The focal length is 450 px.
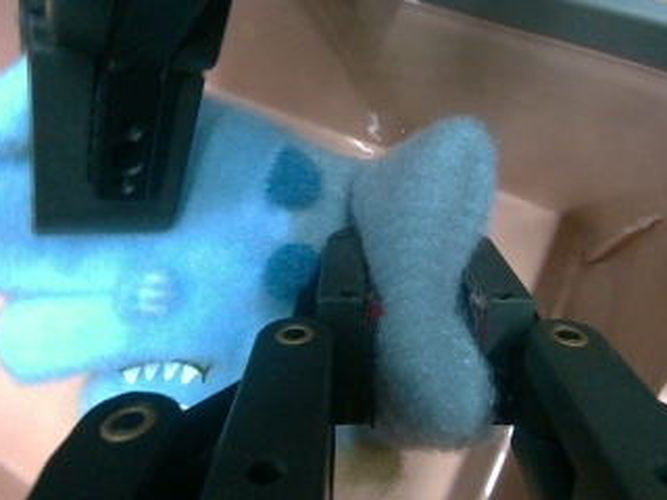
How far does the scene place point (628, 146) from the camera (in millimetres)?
109

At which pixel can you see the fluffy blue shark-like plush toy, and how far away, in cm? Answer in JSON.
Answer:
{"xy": [232, 261], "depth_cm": 11.7}

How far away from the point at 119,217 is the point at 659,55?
106 mm

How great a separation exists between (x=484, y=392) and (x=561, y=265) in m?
0.094

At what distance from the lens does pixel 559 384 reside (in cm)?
6.0

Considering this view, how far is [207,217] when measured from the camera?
0.378ft

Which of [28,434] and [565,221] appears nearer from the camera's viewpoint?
[565,221]

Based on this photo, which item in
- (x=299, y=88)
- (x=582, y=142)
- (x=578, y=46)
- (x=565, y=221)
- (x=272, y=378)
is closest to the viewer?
(x=272, y=378)

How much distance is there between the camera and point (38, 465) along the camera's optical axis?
177 millimetres

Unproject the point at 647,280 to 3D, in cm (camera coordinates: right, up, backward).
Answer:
(8.6, -0.8, -11.9)

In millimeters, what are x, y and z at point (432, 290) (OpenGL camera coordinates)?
(19, -8, -85)

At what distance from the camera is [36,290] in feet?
0.352

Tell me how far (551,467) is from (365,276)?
45 millimetres

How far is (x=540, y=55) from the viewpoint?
101 mm

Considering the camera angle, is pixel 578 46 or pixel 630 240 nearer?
pixel 578 46

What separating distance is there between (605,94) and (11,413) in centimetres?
23.1

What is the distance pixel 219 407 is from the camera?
6.9 cm

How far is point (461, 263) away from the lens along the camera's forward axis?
0.090 metres

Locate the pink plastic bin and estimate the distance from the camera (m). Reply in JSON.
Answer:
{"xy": [651, 157], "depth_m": 0.106}
